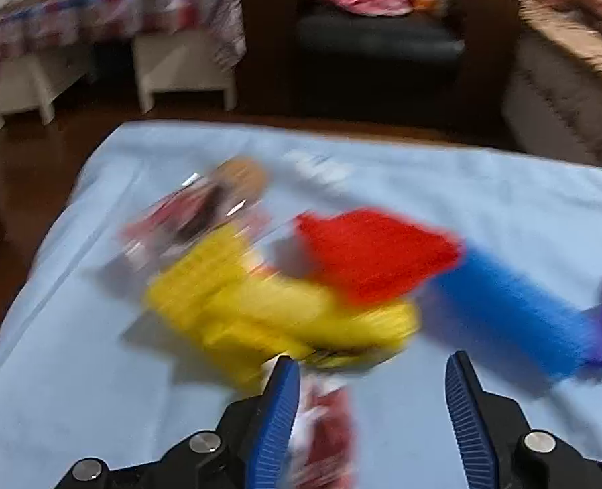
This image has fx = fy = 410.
hey which is further back, the blue cloth at 505,192 or the red-and-white wrapper at 328,460
Comparing how far the blue cloth at 505,192 and the red-and-white wrapper at 328,460 are from the camera, the farther is the blue cloth.
hey which is further back, the surface at 151,427 or the surface at 132,120
Comparing how far the surface at 151,427 and the surface at 132,120 are from the camera, the farther is the surface at 132,120.
hey which is further back, the surface at 587,198 or the surface at 458,296
Comparing how far the surface at 587,198 and the surface at 458,296 are from the camera, the farther is the surface at 587,198.
hey which is further back, the surface at 172,312 or the surface at 574,215
Comparing how far the surface at 172,312 and the surface at 574,215 are from the camera, the farther is the surface at 574,215.
Work out how far the surface at 151,427 is from the surface at 458,296. Roughly is fine.
Measured in 3D, the distance from the surface at 151,427 to the surface at 458,296 is 17cm.
I'd like the distance from the camera to the surface at 74,139. Roughly is fine.
From where the picture was taken, the surface at 74,139 is about 141cm away.
Tell me how far it is between the red-and-white wrapper at 328,460 and the blue cloth at 505,192. Roughly is fine.
Taking depth into account, the red-and-white wrapper at 328,460 and the blue cloth at 505,192 are 25cm apart.
